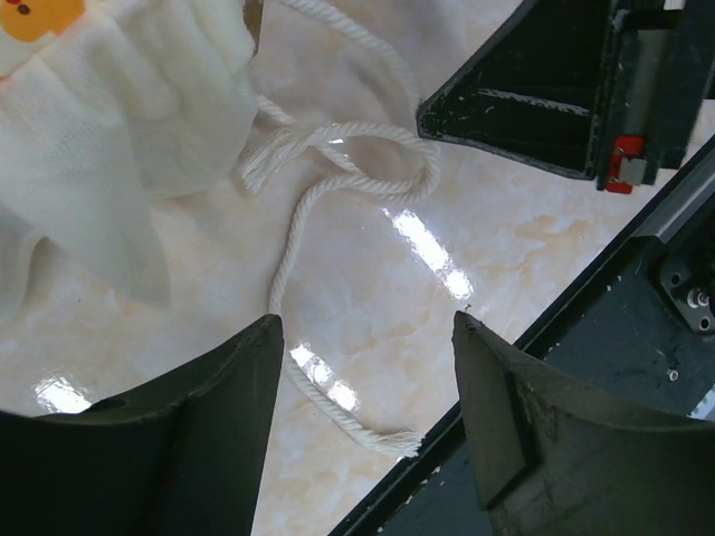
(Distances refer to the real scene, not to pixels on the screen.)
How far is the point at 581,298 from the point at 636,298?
0.040 meters

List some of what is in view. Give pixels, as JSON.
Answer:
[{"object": "thin white twisted rope", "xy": [358, 132]}, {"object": "cord", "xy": [335, 184]}]

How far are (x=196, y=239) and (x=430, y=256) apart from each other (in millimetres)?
122

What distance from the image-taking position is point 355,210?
0.751ft

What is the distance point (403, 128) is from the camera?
231mm

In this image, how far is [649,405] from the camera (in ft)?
0.939

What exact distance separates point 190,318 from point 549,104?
180 mm

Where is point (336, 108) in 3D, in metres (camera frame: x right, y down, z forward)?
(-0.013, -0.081, 0.221)

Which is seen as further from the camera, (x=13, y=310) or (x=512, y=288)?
(x=512, y=288)

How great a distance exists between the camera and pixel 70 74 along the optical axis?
86mm

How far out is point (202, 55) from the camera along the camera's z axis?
10.3 cm

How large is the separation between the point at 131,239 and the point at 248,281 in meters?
0.093

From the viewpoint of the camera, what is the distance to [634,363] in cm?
28.1

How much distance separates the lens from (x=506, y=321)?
0.851ft

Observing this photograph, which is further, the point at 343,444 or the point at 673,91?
the point at 343,444

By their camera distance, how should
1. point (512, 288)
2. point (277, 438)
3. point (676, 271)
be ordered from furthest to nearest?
point (676, 271) > point (512, 288) > point (277, 438)

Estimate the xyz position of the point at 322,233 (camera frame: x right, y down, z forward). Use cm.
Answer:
(-2.1, -1.8, 22.5)

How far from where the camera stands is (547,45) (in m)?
0.145
